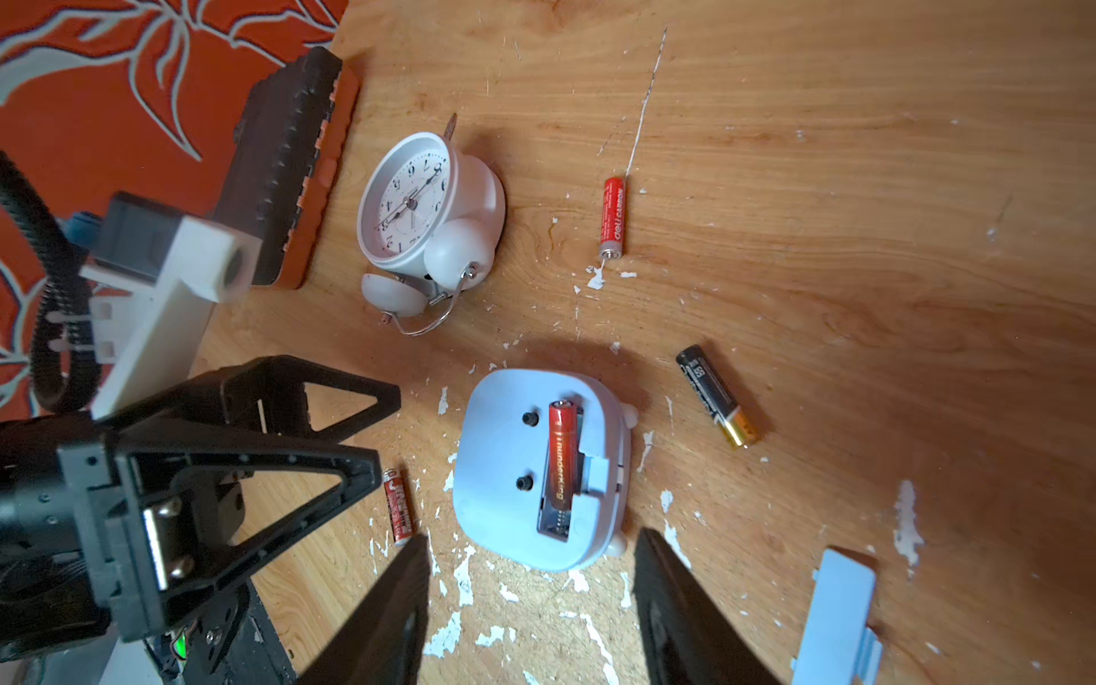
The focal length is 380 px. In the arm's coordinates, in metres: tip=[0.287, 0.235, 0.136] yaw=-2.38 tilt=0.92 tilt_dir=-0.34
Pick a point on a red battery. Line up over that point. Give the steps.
Red battery: at (614, 186)
Going straight down, the gripper lands at: (660, 515)
Offset right in the picture ≈ -0.007 m
Offset up in the picture ≈ 0.177 m
Picture right, in the arm's axes = (cos(yaw), sin(yaw)) = (cos(-2.38), sin(-2.38)) = (-0.724, -0.690)
Picture up, in the arm's axes = (-sin(yaw), cos(yaw)) = (0.690, -0.724)
Move = offset right · picture right + offset up · picture up = -0.007 · (-0.724, -0.690) + 0.177 · (0.690, -0.724) = (0.127, -0.123) m
New position = tip + move = (0.287, 0.235) + (0.127, -0.123) = (0.414, 0.112) m
Distance to move = √(0.127² + (-0.123)²) = 0.177 m
Lined up before the move (within 0.02 m)? 0.177 ≥ 0.02, so no
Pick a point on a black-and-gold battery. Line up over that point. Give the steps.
Black-and-gold battery: at (694, 362)
Going straight down, the gripper lands at: (660, 515)
Offset right in the picture ≈ 0.027 m
Offset up in the picture ≈ 0.067 m
Picture right, in the arm's axes = (cos(yaw), sin(yaw)) = (cos(-2.38), sin(-2.38)) = (-0.724, -0.690)
Picture up, in the arm's axes = (-sin(yaw), cos(yaw)) = (0.690, -0.724)
Move = offset right · picture right + offset up · picture up = 0.027 · (-0.724, -0.690) + 0.067 · (0.690, -0.724) = (0.027, -0.067) m
New position = tip + move = (0.287, 0.235) + (0.027, -0.067) = (0.314, 0.168) m
Distance to move = √(0.027² + (-0.067)²) = 0.072 m
Lined up before the move (within 0.02 m)? 0.072 ≥ 0.02, so no
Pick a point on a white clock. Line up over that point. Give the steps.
White clock: at (431, 210)
Going straight down, the gripper lands at: (660, 515)
Offset right in the picture ≈ -0.133 m
Offset up in the picture ≈ 0.186 m
Picture right, in the arm's axes = (cos(yaw), sin(yaw)) = (cos(-2.38), sin(-2.38)) = (-0.724, -0.690)
Picture up, in the arm's axes = (-sin(yaw), cos(yaw)) = (0.690, -0.724)
Move = offset right · picture right + offset up · picture up = -0.133 · (-0.724, -0.690) + 0.186 · (0.690, -0.724) = (0.225, -0.043) m
New position = tip + move = (0.287, 0.235) + (0.225, -0.043) = (0.512, 0.192) m
Distance to move = √(0.225² + (-0.043)²) = 0.229 m
Lined up before the move (within 0.02 m)? 0.229 ≥ 0.02, so no
